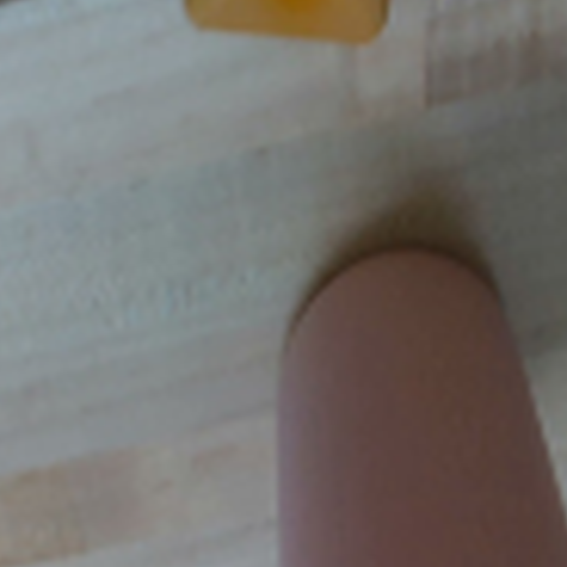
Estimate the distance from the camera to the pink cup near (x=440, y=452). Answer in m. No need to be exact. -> ~0.16 m.
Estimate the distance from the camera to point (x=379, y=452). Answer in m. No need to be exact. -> ~0.17 m.
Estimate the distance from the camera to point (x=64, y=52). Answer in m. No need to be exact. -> ~0.18 m.
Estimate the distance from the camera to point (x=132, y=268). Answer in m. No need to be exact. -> ~0.21 m.
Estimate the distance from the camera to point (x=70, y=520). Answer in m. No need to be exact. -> ~0.25 m.
